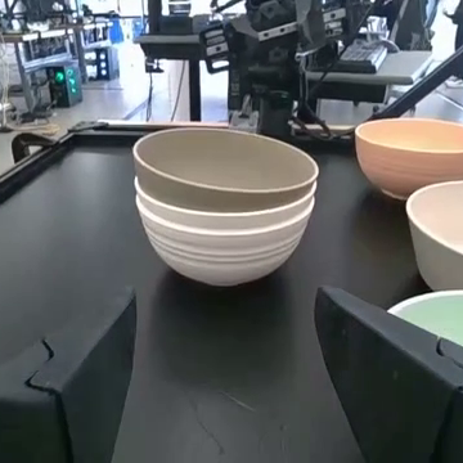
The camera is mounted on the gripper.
Question: How far off is the white bowl at column 225, row 257 from whoever took this picture? (in meters)
Answer: 0.32

